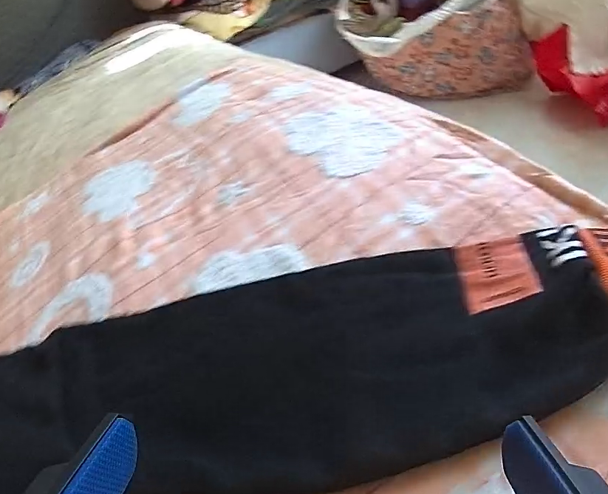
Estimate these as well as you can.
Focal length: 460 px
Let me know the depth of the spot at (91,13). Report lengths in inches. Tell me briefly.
Measured from the camera, the spot at (91,13) is 63.4 inches away.
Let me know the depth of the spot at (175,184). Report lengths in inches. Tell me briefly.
Measured from the camera, the spot at (175,184) is 17.4 inches away.
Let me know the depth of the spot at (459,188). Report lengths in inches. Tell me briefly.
Measured from the camera, the spot at (459,188) is 11.9 inches away.
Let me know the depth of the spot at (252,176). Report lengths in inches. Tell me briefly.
Measured from the camera, the spot at (252,176) is 15.7 inches away.
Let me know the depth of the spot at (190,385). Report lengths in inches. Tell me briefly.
Measured from the camera, the spot at (190,385) is 9.4 inches away.
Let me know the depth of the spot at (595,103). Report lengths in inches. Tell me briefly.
Measured from the camera, the spot at (595,103) is 41.0 inches away.
